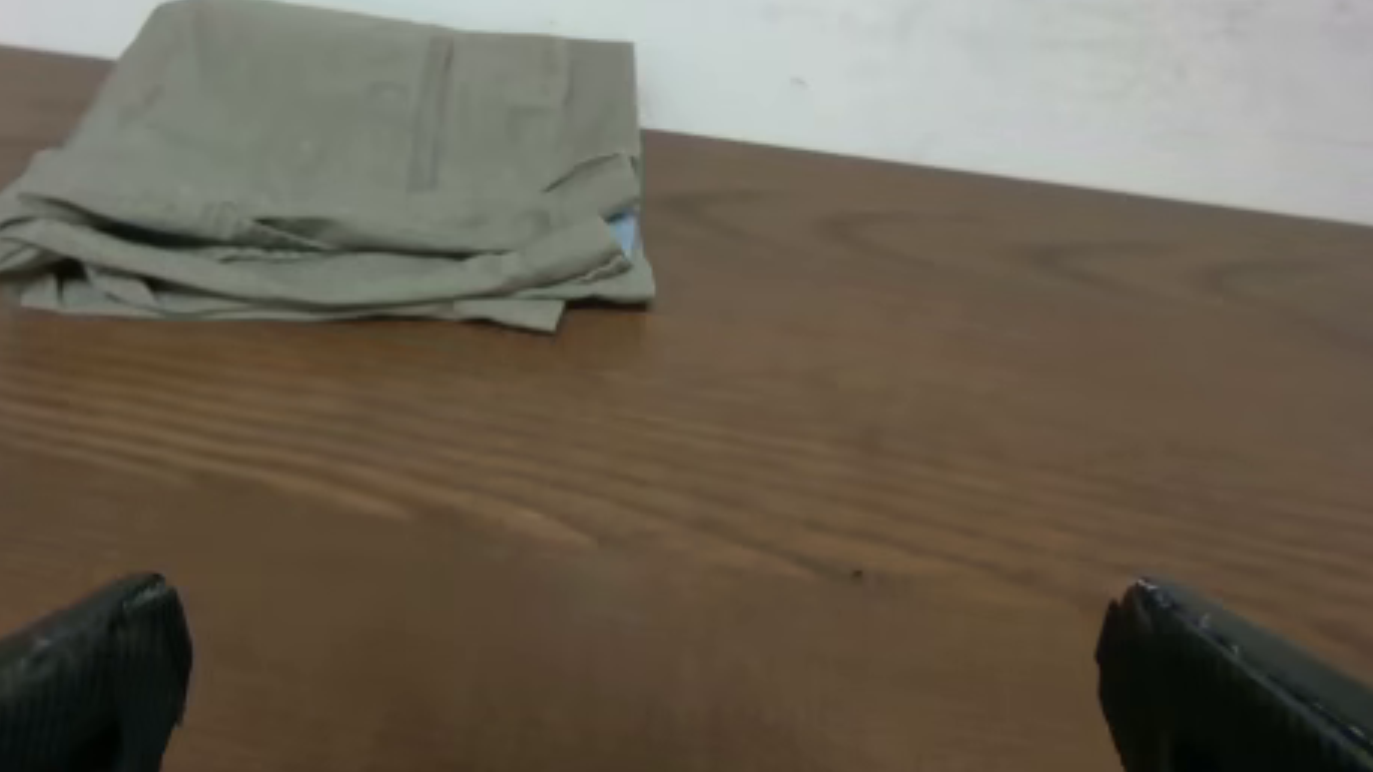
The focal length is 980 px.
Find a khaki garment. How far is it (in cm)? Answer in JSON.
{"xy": [322, 163], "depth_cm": 48.1}
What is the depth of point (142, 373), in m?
0.374
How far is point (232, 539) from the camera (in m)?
0.310
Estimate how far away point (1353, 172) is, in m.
0.592
